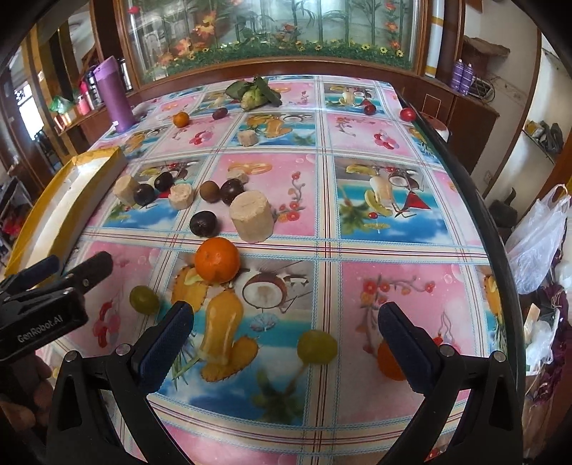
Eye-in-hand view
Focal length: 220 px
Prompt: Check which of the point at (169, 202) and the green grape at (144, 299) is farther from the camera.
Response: point at (169, 202)

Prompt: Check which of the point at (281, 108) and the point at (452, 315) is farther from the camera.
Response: point at (281, 108)

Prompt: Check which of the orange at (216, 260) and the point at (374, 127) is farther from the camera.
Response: point at (374, 127)

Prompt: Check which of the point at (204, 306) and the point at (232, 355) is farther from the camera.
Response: point at (204, 306)

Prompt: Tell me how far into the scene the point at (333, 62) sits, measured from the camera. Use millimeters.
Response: 869

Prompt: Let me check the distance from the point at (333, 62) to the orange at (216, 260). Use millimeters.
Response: 1235

